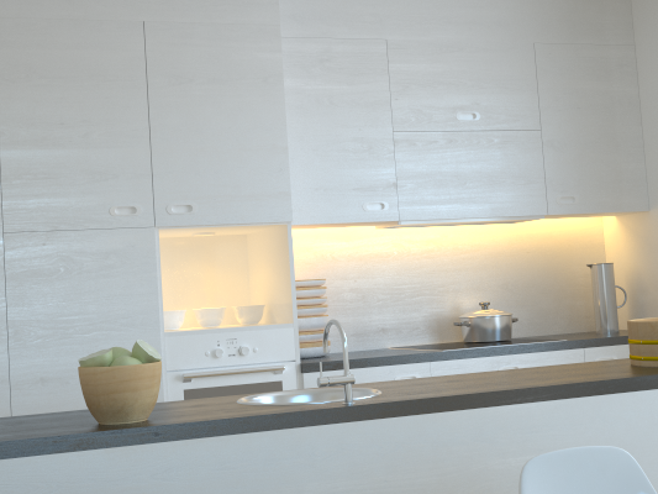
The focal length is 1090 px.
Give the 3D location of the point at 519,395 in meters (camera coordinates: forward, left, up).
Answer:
(2.92, -0.50, -0.39)

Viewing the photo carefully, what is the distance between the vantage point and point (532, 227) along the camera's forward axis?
5.78 meters

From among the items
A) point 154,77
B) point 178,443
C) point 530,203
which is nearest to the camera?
point 178,443

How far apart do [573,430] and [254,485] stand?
91cm

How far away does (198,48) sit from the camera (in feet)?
14.9

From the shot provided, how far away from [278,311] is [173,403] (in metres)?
1.71

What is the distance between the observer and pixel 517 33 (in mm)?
5369

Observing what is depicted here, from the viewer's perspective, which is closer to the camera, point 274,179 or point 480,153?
point 274,179

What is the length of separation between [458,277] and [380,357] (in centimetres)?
100

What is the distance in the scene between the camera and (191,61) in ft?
14.8

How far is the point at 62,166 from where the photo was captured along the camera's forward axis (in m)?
4.29

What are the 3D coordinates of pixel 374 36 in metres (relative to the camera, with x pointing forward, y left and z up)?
(5.07, -0.21, 0.98)

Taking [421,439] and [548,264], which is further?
[548,264]

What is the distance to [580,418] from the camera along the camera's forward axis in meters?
2.99

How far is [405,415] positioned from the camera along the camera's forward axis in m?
2.80

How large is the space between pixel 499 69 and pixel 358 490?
306cm

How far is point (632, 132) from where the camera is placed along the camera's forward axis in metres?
5.59

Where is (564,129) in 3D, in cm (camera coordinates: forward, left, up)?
(543, -116, 58)

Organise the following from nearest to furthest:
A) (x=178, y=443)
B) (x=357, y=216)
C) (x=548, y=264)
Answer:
(x=178, y=443)
(x=357, y=216)
(x=548, y=264)

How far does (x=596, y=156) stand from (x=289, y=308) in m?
1.86

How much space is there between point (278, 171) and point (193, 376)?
93 centimetres

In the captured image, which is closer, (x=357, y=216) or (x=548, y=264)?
(x=357, y=216)

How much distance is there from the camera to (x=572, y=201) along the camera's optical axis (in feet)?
17.8
